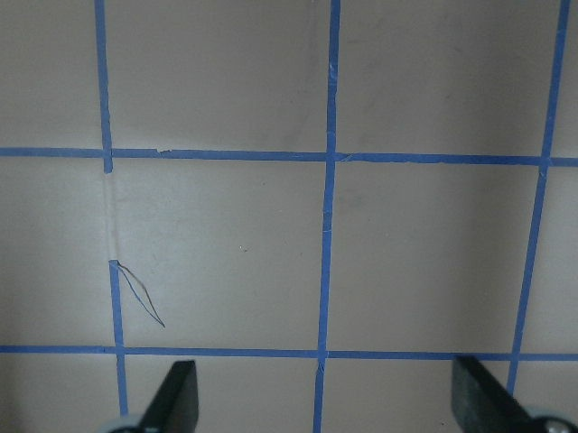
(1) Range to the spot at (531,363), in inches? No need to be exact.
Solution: Approx. 21 in
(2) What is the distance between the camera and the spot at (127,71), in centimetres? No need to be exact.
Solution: Approx. 45 cm
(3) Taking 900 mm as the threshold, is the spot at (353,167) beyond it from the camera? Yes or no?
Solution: No
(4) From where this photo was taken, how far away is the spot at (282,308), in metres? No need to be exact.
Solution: Approx. 0.51 m
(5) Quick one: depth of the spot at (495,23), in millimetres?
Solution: Approx. 441 mm
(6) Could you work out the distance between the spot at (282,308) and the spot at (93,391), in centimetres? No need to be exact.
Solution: Approx. 26 cm
